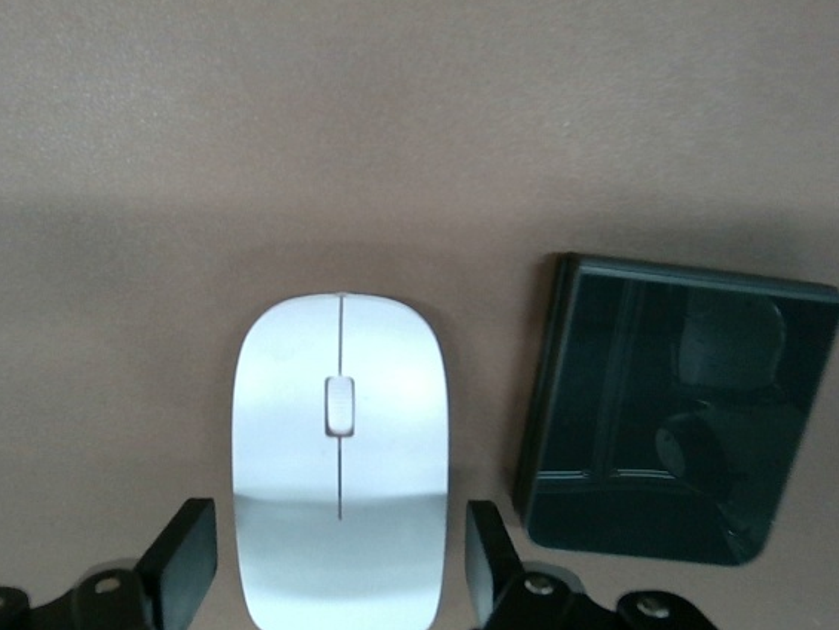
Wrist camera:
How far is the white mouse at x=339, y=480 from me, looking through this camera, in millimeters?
145 mm or so.
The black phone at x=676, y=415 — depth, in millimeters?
153 mm, roughly.
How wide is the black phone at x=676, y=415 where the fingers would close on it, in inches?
roughly 2.9 in
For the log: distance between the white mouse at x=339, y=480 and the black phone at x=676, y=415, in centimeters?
Approximately 9.1 cm.
